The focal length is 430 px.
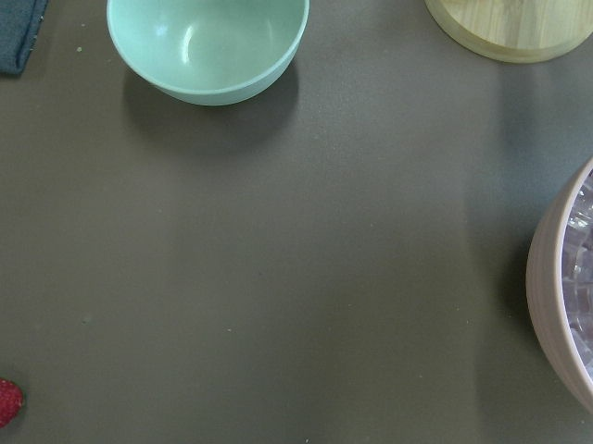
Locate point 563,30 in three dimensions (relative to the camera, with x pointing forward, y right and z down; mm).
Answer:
(330, 206, -147)

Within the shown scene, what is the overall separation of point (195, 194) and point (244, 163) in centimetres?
4.4

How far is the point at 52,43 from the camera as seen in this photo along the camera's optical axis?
34.5 centimetres

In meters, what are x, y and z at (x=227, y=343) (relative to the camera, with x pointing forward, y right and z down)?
(0.298, -0.049, 0.086)

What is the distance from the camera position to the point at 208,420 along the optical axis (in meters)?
0.29

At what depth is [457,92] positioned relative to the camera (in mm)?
333

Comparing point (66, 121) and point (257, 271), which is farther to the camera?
point (66, 121)

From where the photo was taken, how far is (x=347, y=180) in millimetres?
320

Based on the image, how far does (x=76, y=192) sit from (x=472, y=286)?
297 mm

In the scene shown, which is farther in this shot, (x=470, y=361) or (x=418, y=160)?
(x=418, y=160)

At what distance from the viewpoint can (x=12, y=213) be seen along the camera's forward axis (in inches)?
12.50

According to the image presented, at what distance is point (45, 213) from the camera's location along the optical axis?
0.32m

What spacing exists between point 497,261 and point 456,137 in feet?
0.32

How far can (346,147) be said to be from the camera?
0.33m

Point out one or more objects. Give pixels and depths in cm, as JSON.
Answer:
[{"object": "strawberry", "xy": [6, 403], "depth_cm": 27.2}]

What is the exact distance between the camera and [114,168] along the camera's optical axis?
323 mm

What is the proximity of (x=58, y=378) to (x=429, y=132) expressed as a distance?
320 millimetres
